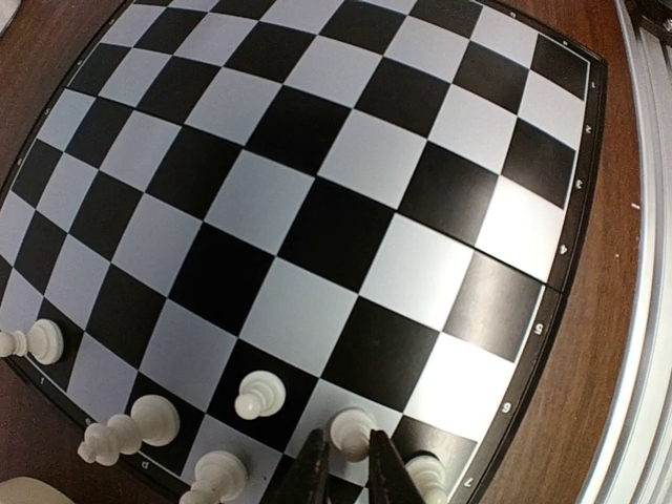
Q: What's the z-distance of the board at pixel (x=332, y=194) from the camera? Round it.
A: About 12 cm
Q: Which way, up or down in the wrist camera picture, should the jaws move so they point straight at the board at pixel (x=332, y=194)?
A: Up
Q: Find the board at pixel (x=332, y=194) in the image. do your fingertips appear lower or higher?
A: Lower
